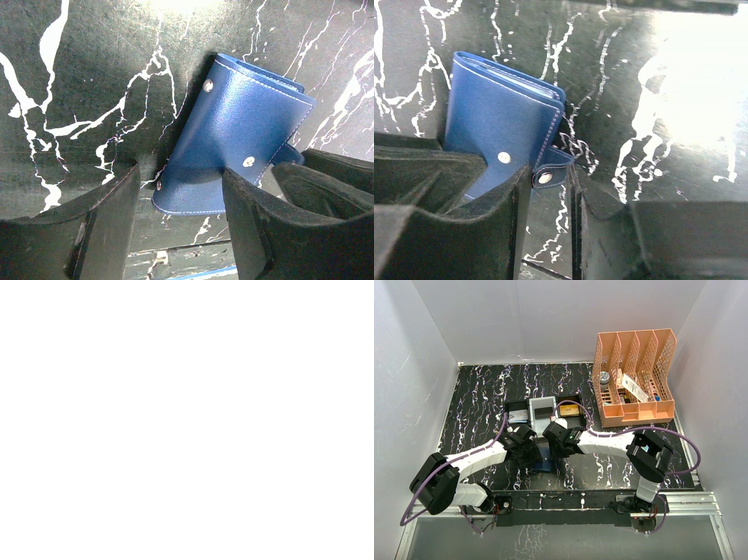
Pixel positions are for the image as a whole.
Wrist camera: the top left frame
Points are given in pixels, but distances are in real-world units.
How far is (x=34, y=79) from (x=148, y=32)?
0.178ft

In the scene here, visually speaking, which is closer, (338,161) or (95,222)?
(95,222)

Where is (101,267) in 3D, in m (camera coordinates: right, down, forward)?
(-0.029, 0.046, 0.082)

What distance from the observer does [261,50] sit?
0.415 feet

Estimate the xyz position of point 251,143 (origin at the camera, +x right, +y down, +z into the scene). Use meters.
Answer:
(0.042, 0.001, 0.140)

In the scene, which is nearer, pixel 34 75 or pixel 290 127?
pixel 34 75

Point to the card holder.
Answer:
(233, 127)

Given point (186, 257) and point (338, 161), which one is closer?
point (338, 161)

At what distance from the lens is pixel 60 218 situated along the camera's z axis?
6.4cm

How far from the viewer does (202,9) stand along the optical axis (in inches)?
4.10

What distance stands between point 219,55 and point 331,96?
0.107 metres

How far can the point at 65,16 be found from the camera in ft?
0.294

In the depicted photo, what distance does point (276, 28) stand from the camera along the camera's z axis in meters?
0.121

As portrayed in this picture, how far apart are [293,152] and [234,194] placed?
67mm

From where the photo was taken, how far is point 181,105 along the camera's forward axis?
13.1 cm

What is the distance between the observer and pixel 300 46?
0.133 metres

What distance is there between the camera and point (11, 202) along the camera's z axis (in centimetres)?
13.3

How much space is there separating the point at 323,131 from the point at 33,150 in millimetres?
209
